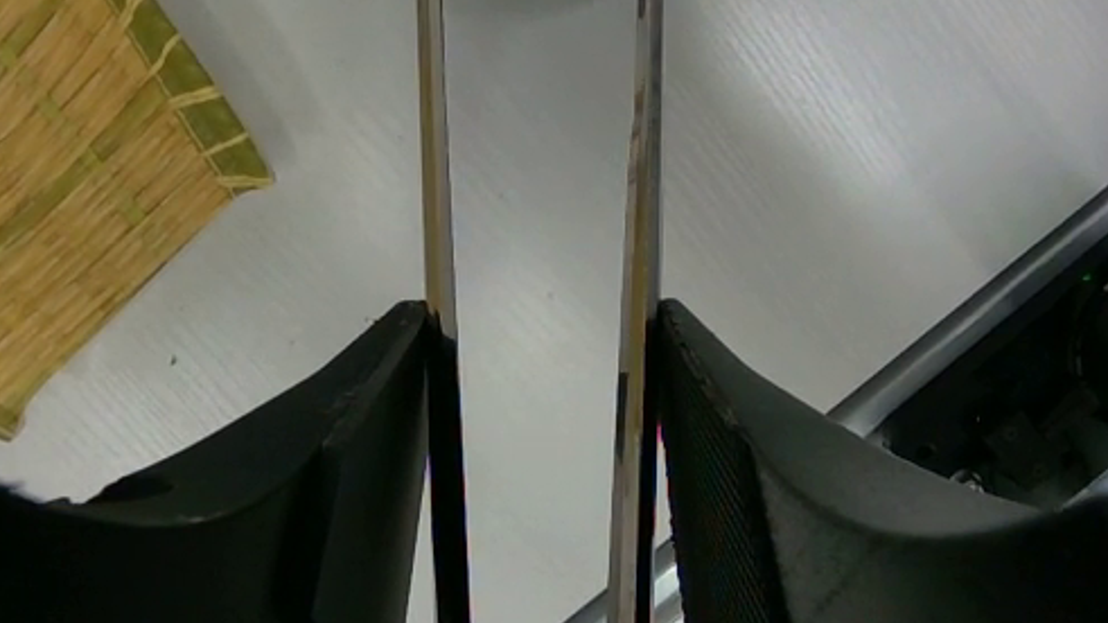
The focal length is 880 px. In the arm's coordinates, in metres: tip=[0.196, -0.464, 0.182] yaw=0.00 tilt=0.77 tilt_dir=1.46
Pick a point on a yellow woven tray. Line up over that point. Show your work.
Yellow woven tray: pixel (16, 145)
Going straight down, the gripper lands at: (498, 214)
Offset right in the picture ≈ -0.155 m
Offset up in the picture ≈ 0.027 m
Picture right, in the arm's axes = (cos(yaw), sin(yaw)) = (cos(0.00), sin(0.00)) = (1.000, 0.000)
Picture up, in the arm's axes = (-sin(yaw), cos(yaw)) = (0.000, 1.000)
Move = offset right · picture right + offset up · picture up = -0.155 · (1.000, 0.000) + 0.027 · (0.000, 1.000) = (-0.155, 0.027) m
New position = tip + move = (0.196, -0.464) + (-0.155, 0.027) = (0.041, -0.437) m
Length of the move = √((-0.155)² + 0.027²) = 0.157 m
Already lined up (within 0.02 m)? 0.157 ≥ 0.02, so no
